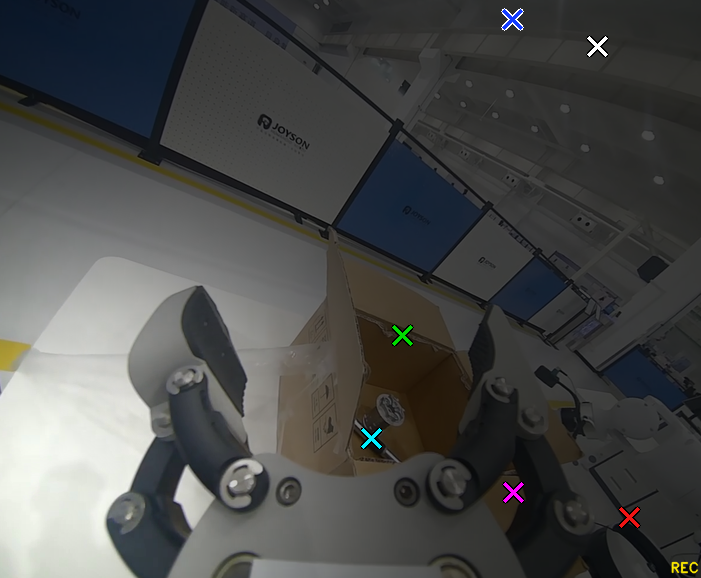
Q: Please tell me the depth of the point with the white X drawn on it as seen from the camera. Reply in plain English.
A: I'd estimate 5.61 m.
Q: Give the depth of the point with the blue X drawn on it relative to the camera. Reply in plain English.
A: The camera is 6.24 m from the point with the blue X drawn on it.
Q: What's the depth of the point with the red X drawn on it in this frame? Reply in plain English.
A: 2.05 m, roughly.
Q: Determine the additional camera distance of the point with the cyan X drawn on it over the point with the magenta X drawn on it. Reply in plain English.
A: Depth difference is 0.11 m.
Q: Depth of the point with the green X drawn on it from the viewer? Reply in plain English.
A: Estimated at 0.50 m.
